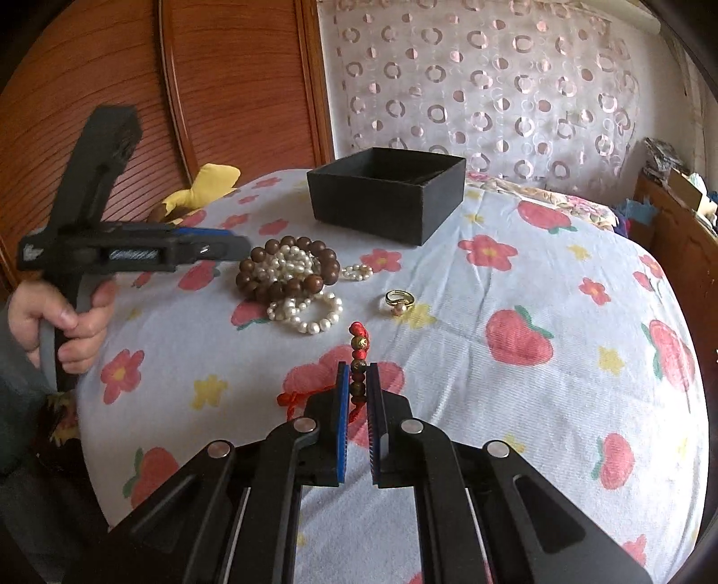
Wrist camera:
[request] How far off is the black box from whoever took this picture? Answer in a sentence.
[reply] The black box sits about 22.4 cm away.
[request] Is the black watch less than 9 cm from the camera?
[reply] This image doesn't seem to have a black watch in it.
